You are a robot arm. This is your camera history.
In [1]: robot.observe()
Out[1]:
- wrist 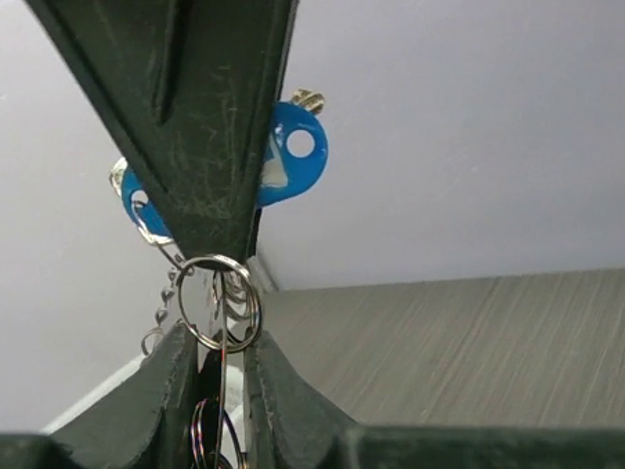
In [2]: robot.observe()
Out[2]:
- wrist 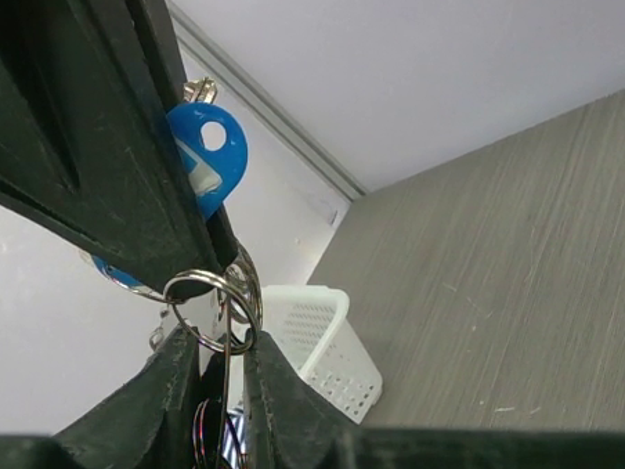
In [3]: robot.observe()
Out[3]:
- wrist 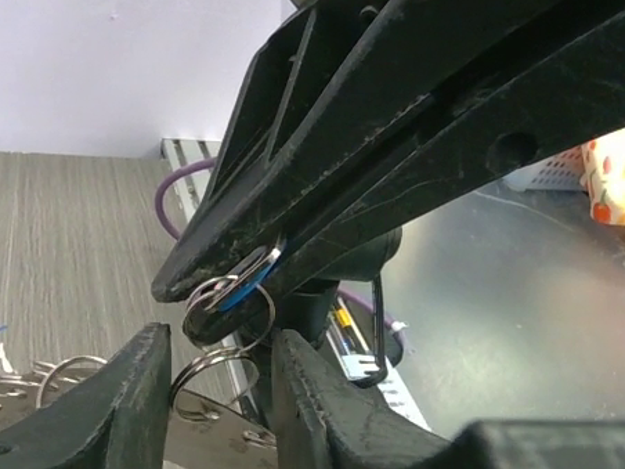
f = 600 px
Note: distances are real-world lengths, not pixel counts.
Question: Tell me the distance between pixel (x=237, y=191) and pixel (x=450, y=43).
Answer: 2.1 inches.

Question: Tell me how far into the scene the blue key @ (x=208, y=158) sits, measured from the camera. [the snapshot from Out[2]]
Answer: 5.0 inches.

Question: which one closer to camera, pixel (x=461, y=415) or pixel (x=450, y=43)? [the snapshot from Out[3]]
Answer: Pixel (x=450, y=43).

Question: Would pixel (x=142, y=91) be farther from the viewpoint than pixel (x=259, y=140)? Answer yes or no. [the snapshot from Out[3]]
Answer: Yes.

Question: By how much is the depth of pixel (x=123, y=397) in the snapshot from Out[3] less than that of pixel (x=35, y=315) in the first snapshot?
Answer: 25.9 inches.

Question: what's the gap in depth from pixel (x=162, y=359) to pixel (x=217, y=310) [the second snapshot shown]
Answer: 0.9 inches.

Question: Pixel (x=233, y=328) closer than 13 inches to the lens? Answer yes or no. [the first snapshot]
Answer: Yes.

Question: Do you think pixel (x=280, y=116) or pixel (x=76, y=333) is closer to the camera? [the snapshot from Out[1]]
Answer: Pixel (x=280, y=116).

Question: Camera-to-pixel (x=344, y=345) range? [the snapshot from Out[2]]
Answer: 21.9 inches.

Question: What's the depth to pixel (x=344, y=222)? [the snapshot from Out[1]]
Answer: 34.9 inches.

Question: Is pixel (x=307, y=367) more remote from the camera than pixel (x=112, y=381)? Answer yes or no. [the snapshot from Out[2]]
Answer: No.

